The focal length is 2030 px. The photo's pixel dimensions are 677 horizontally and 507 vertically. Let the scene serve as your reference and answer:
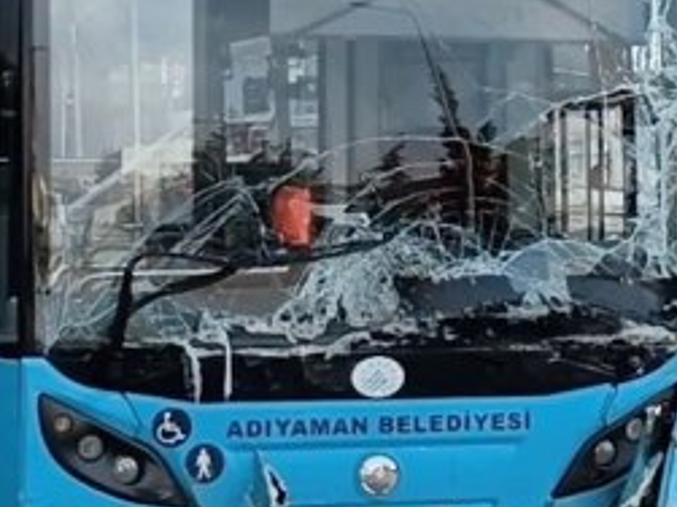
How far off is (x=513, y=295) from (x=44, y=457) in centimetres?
172

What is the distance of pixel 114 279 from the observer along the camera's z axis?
22.3 ft

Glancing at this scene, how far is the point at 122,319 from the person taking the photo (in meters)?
6.80

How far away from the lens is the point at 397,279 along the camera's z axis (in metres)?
7.03

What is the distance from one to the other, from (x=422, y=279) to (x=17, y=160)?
1.44m

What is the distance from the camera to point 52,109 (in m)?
6.77

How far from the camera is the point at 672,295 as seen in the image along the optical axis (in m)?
7.37

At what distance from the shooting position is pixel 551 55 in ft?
23.7

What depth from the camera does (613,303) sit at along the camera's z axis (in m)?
7.27

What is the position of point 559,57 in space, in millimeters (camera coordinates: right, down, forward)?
(792, -700, 7223)

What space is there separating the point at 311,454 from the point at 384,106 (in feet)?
4.01

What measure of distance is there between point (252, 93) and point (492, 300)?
44.5 inches

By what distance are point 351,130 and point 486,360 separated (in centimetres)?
94

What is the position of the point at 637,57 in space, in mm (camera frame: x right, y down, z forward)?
(1093, -714, 7357)

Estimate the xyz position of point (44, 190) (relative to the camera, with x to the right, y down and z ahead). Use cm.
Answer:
(-98, -21, 677)

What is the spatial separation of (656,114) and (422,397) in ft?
4.53

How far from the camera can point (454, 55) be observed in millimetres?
7071

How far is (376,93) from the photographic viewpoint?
6.99 metres
